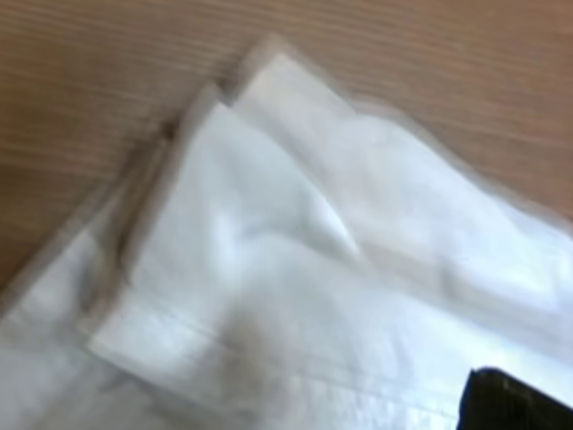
Camera-to-point at [99, 96] range? 184 mm
Estimate the true distance between the point at [180, 163] and the point at [136, 116]. 21 mm
Estimate depth: the point at [176, 172]. 187 mm
how far is it the point at [326, 169] to the point at [176, 172] 51 mm
